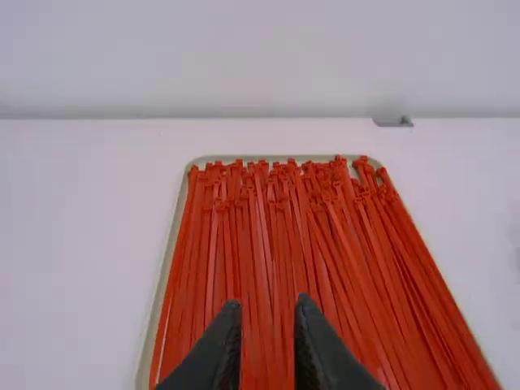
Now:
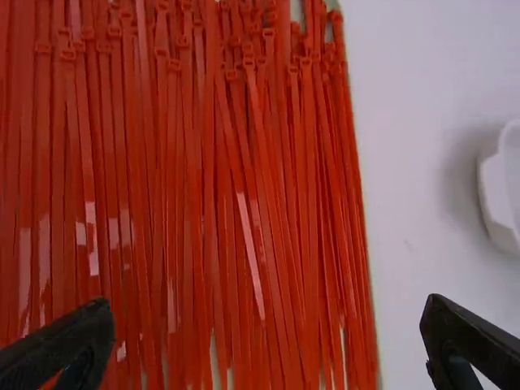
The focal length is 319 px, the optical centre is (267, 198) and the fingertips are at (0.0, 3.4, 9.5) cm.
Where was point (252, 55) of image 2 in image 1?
[328, 196]
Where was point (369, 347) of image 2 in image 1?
out of view
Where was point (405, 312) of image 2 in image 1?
out of view
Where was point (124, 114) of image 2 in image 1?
[251, 237]
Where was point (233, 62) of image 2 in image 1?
[316, 203]
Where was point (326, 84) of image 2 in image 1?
[385, 206]
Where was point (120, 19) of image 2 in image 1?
[247, 190]
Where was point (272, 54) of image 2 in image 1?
[342, 194]
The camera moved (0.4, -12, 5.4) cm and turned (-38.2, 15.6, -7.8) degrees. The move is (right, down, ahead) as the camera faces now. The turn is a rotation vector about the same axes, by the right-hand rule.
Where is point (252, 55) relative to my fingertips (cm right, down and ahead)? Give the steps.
Match in image 1: (328, 196)
Lens distortion: small
Corrected for the turn = (328, 196) rotated by (38.2, -15.6, 7.8) degrees = (259, -50)
Parallax in y = -50 - 55 = -105 px
Pixels from centre = -50 - 198 = -248 px
Depth = (focal length * move down - pixels from centre * move ahead) / parallax = (319 * (-12) - (-248) * 5.4) / (-105) = (-3828 - (-1339.2)) / (-105) = -2488.8 / (-105) = 23.7 cm
Right of the camera = (x - centre x) * depth / focal length = (252 - 267) * 23.7 / 319 = -1.1 cm
Down from the camera = (y - centre y) * depth / focal length = (55 - 198) * 23.7 / 319 = -10.6 cm
From the fingertips = (right, down, depth) - fingertips = (-1.1, -10.6, 23.7) - (0.0, 3.4, 9.5) = (-1.1, -14.0, 14.2) cm
Between the fingers? no
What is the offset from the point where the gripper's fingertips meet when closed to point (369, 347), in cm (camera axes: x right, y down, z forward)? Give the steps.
Match in image 1: out of view, so can't triangulate
Depth by eye ~ 23.7 cm
Right of the camera ~ 7.7 cm
Down from the camera ~ 11.2 cm
From the fingertips = (right, down, depth) - fingertips = (7.7, 11.2, 23.7) - (0.0, 3.4, 9.5) = (7.7, 7.8, 14.2) cm
Between the fingers? no
